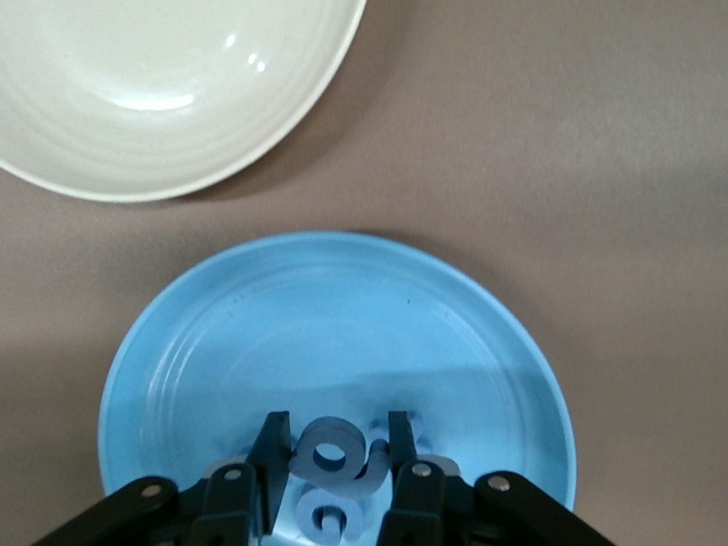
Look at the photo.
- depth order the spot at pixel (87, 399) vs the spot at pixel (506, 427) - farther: spot at pixel (87, 399)
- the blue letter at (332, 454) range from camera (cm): 15.9
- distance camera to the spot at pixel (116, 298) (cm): 20.6
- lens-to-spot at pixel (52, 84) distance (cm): 18.7
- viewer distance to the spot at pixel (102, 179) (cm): 17.7
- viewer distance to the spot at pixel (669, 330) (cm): 18.5
